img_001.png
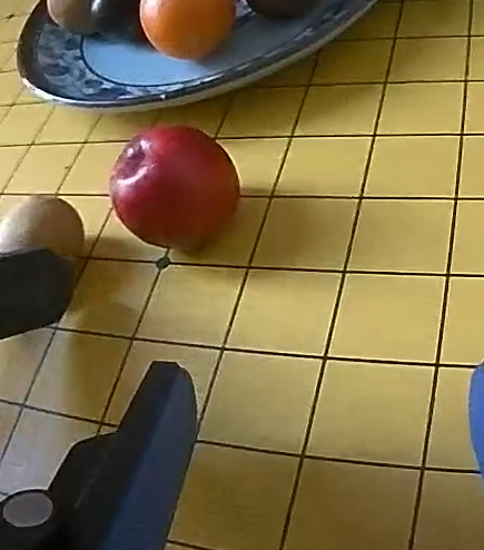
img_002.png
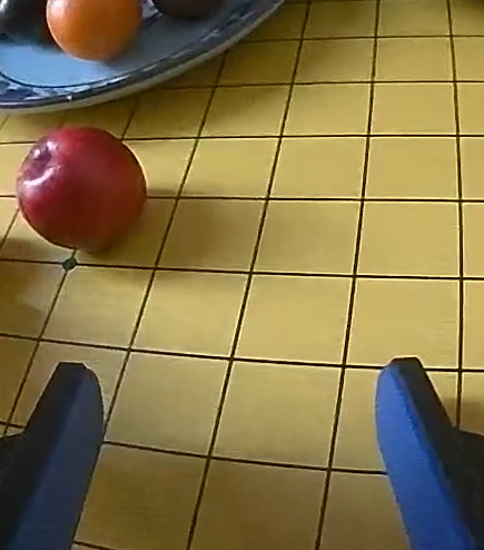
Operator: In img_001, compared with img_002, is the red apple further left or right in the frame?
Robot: right
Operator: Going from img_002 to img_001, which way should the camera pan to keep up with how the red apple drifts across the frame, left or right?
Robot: right
